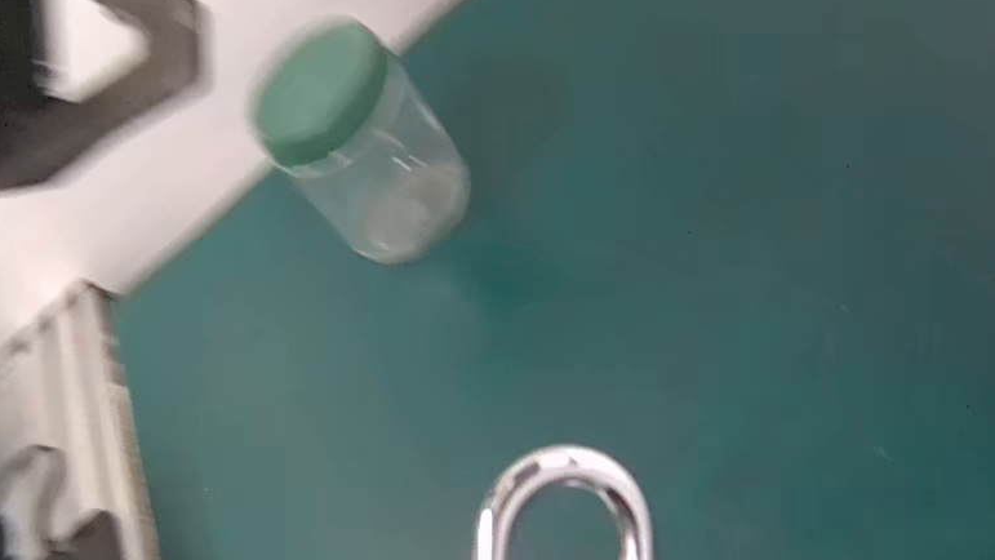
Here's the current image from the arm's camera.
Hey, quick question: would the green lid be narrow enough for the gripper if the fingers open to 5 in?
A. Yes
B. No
A
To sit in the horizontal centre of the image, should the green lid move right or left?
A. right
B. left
A
